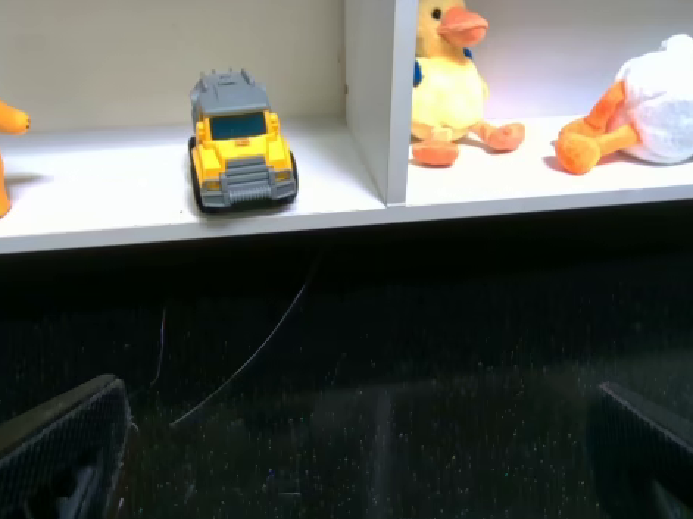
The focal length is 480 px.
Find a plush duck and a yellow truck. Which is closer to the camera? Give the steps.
Plush duck: at (684, 100), depth ≈ 30.6 cm
Yellow truck: at (243, 169), depth ≈ 26.9 cm
Compare the depths: 26.9 < 30.6
Answer: yellow truck
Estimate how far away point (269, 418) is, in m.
0.279
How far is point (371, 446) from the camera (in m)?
0.262
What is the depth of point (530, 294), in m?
0.368
